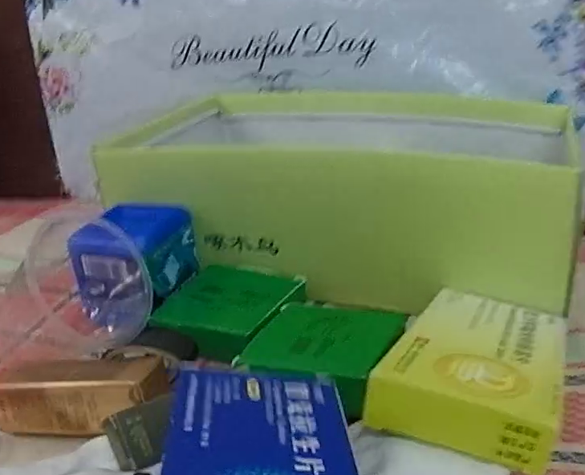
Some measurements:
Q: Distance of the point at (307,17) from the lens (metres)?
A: 0.435 m
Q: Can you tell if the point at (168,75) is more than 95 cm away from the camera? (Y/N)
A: N
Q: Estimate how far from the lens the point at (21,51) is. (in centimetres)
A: 54.8 cm
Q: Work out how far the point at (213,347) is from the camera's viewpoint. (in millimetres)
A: 286 mm
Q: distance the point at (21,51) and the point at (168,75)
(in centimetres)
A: 18.3 cm
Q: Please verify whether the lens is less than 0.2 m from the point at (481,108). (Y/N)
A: N
